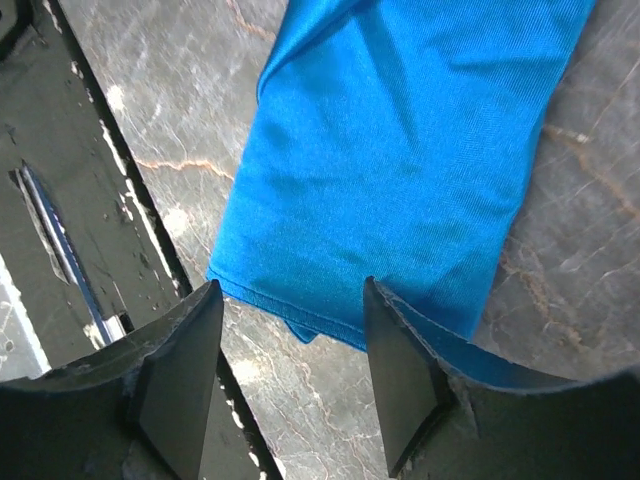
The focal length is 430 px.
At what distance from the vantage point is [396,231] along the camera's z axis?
156 millimetres

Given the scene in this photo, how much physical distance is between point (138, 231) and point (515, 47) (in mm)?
180

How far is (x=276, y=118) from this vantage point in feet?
0.526

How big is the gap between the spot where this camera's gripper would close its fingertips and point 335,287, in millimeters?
21

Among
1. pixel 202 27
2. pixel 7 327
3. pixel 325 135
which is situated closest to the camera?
pixel 325 135

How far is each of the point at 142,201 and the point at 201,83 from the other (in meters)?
0.066

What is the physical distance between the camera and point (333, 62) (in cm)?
15.3

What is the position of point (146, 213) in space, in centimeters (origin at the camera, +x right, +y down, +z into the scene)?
(-8.7, -1.3, 21.2)

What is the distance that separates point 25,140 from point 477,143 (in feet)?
0.764

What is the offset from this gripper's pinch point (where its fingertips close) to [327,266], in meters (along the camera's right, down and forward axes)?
(0.012, -0.007, 0.015)

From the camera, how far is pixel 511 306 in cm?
15.8

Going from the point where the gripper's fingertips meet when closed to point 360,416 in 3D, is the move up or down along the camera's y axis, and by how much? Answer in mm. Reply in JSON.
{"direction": "down", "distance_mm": 59}

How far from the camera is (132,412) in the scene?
67 mm

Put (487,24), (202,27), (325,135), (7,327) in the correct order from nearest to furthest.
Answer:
1. (487,24)
2. (325,135)
3. (202,27)
4. (7,327)

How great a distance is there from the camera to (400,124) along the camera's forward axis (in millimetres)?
150

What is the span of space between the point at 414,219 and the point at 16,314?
250mm

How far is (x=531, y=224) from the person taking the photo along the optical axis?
151 millimetres

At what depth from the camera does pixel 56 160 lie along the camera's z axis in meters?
0.225

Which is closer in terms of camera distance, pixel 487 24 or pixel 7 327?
pixel 487 24

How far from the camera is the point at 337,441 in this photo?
0.193 meters

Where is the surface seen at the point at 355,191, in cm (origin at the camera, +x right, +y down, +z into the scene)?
(1.3, -1.8, 15.8)

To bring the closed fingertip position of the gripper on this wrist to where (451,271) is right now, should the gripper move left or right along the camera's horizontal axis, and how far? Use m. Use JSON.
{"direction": "right", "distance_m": 0.055}

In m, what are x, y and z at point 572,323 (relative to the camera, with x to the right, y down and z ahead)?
(0.086, 0.029, 0.152)

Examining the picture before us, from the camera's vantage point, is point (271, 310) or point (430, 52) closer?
point (430, 52)

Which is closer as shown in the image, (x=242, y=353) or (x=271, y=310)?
(x=271, y=310)
